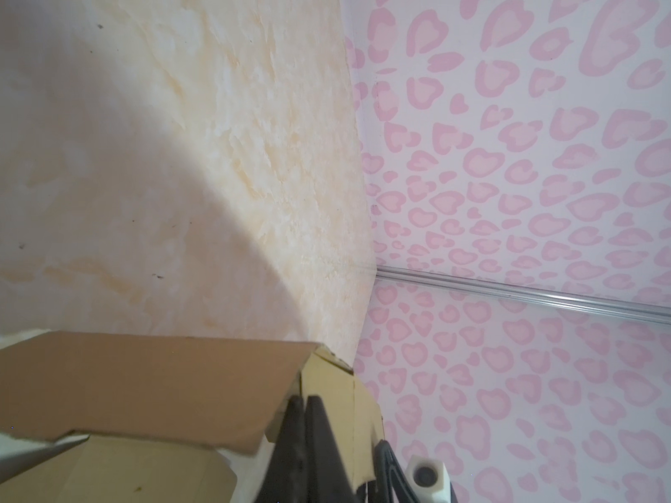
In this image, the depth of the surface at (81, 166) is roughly 14.0 centimetres.
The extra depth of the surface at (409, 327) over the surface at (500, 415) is 15.4 centimetres.
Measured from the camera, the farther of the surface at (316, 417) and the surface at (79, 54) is the surface at (79, 54).
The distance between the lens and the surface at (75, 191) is 13.9 centimetres.
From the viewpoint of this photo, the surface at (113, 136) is 15.4 centimetres away.
